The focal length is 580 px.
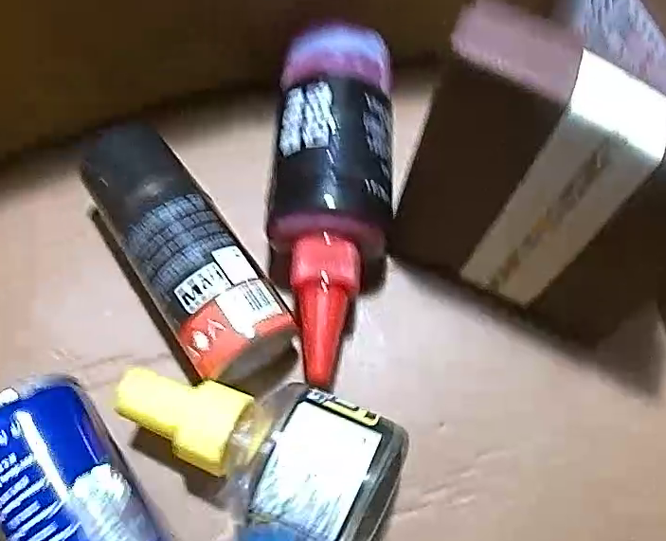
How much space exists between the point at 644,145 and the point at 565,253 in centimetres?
5.0

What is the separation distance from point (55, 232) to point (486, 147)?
16.0 cm

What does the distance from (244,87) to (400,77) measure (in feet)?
0.213

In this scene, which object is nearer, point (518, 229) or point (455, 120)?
point (455, 120)

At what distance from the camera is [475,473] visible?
184 millimetres

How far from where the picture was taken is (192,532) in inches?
6.80

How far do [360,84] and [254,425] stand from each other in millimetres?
119

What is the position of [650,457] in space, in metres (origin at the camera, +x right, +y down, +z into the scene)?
(0.121, 0.062, 0.189)

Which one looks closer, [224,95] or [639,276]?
[639,276]

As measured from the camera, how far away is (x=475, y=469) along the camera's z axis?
18.4 centimetres

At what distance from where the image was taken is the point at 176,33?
0.199 m

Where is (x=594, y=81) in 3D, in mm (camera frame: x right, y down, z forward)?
(65, -51, 134)

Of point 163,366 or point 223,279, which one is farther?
point 163,366

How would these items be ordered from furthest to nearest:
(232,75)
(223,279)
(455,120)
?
(232,75)
(223,279)
(455,120)

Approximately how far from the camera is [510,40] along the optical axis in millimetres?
137

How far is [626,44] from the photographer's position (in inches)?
7.31

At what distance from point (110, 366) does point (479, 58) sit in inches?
6.04

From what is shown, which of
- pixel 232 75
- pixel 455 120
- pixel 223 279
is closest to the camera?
pixel 455 120

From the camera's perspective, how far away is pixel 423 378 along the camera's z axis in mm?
195

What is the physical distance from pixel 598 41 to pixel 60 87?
0.667ft

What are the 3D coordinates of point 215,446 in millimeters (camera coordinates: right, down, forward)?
(-32, 47, 152)

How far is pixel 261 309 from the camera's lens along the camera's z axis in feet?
0.554

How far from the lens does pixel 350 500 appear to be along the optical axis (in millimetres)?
137
